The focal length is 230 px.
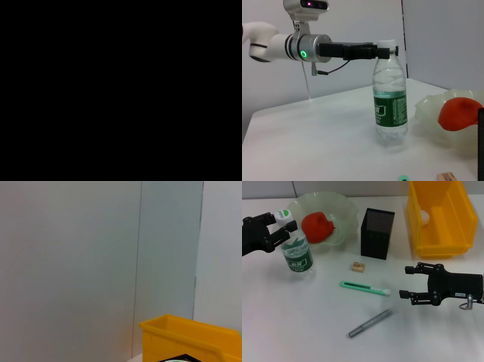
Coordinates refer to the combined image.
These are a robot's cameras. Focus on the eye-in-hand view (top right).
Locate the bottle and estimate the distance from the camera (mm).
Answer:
[391, 103], 399 mm

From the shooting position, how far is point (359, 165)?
395mm

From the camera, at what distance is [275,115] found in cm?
71.1

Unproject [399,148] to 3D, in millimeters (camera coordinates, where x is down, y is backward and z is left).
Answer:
(110, -429, -67)

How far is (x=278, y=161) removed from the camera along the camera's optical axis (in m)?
0.446

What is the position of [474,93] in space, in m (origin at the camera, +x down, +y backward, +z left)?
(0.007, -0.516, -0.250)

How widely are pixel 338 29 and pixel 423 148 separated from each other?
22.04 inches

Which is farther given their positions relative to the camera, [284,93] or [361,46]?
[284,93]

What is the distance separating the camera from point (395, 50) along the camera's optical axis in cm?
40.3

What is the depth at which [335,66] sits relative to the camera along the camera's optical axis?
2.819 feet

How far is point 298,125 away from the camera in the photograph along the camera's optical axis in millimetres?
611

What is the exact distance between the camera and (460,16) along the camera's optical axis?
0.621 m

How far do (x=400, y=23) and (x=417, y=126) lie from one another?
1.676 feet

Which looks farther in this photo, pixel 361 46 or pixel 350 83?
pixel 350 83

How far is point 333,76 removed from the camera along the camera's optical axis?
86.6 cm

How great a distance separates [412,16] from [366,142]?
55.1cm

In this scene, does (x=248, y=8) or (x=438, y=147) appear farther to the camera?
(x=248, y=8)

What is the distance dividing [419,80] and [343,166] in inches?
22.24
